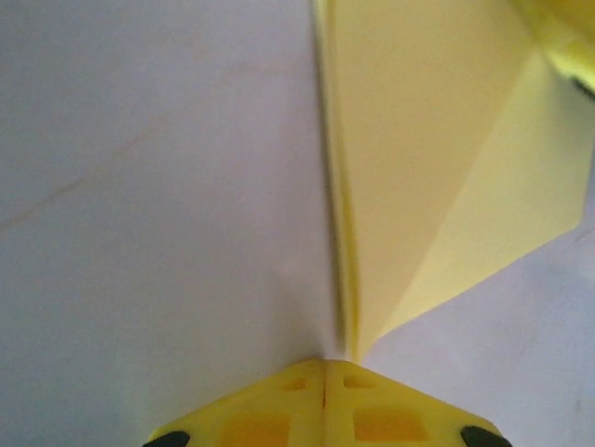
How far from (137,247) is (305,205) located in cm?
2.9

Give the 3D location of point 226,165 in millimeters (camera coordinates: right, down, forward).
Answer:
(-11, -9, 67)

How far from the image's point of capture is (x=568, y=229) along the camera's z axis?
0.446 feet

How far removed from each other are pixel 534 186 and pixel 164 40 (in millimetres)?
101

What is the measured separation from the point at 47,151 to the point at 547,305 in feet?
0.504

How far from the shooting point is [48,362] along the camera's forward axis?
62 millimetres

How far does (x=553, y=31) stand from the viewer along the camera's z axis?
0.089 metres

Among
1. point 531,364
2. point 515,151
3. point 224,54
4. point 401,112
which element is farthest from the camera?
point 531,364

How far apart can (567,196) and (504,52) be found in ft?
0.187

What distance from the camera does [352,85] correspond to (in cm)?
7.4

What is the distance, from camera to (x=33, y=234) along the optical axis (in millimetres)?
56

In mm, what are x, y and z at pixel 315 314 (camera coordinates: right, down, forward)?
(4, 18, 87)

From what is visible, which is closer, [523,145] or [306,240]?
[306,240]

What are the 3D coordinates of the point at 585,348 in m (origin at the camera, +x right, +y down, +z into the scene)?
(0.124, 0.054, 0.181)

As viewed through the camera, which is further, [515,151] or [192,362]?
[515,151]

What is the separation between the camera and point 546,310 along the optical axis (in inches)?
5.77

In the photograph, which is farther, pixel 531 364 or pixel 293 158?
pixel 531 364

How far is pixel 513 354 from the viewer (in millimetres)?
143

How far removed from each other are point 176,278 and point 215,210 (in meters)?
0.012

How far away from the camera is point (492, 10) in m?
0.086

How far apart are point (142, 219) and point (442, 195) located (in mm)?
65

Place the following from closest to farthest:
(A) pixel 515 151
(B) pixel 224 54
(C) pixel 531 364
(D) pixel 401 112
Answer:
(B) pixel 224 54 < (D) pixel 401 112 < (A) pixel 515 151 < (C) pixel 531 364

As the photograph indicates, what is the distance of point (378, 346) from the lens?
0.102m
